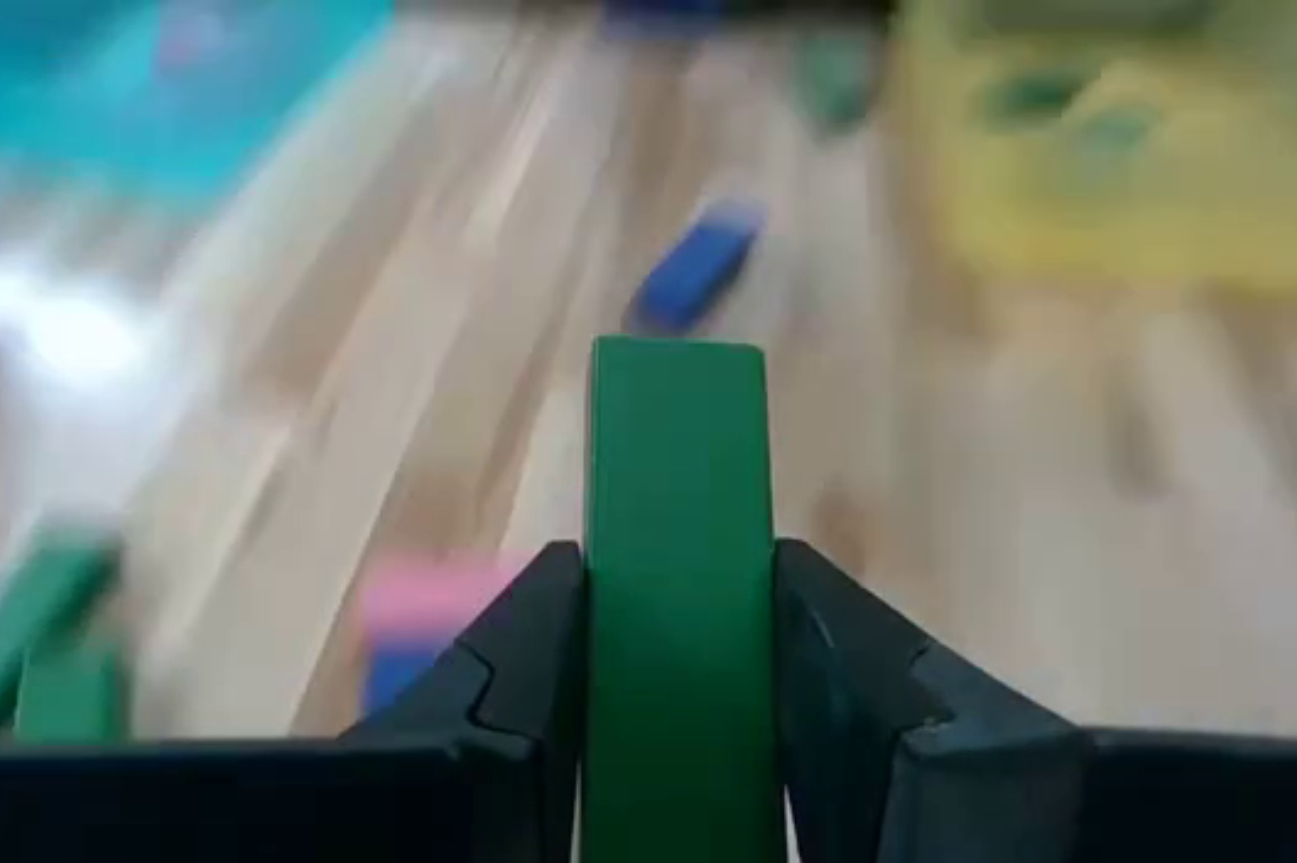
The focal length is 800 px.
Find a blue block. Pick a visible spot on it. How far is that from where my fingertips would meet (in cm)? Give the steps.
Where the fingertips would meet: at (670, 587), depth ~ 11.0 cm
Blue block: at (692, 278), depth ~ 32.4 cm
Forward = object depth - fingertip depth = 32.4 - 11.0 = 21.4 cm
Right of the fingertips ~ 2.9 cm
Down from the fingertips ~ -8.8 cm
Straight-line distance = sqrt(forward**2 + right**2 + down**2) = sqrt(21.4**2 + 2.9**2 + (-8.8)**2) = 23.3 cm
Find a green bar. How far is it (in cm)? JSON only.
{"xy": [69, 712], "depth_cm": 20.8}
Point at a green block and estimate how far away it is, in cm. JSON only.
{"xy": [680, 795], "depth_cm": 8.9}
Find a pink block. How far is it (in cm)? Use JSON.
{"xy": [425, 599], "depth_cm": 23.0}
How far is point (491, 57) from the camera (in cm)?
48.8
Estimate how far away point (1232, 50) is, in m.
0.431
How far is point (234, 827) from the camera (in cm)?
3.5
